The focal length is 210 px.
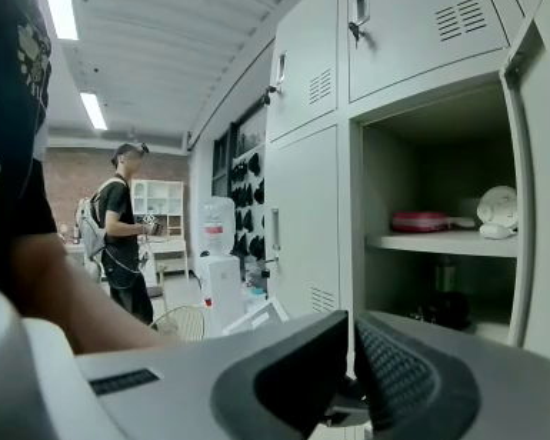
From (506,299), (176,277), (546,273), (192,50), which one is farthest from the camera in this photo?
(176,277)

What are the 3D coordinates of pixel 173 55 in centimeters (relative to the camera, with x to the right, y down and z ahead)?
(-128.5, -178.9, 213.5)

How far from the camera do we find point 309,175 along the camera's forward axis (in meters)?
0.437

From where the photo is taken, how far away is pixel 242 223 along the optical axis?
3.115 meters

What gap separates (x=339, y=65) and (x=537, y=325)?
508 mm

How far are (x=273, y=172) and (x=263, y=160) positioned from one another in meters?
2.053

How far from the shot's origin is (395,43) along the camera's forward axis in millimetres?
240

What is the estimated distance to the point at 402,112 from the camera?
0.265 m

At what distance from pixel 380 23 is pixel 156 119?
4.668 meters

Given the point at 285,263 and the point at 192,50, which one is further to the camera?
the point at 192,50

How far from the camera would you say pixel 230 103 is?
2.880 metres

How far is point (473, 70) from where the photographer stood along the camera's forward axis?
0.147 metres

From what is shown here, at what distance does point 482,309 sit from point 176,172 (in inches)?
208.76

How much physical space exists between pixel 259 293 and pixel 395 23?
2.428 m

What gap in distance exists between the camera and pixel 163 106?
3433 millimetres

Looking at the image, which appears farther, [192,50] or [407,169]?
[192,50]

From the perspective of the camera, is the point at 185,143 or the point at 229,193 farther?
the point at 185,143

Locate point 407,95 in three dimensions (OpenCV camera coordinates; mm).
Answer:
(175, -178, 232)

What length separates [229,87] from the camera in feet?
8.330

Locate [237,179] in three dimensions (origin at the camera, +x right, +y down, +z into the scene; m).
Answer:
(-0.550, -0.580, 3.225)

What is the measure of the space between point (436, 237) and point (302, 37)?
1.935 feet

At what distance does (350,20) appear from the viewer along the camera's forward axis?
1.043ft

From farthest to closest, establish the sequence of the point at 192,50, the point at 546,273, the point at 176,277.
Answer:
the point at 176,277 > the point at 192,50 > the point at 546,273
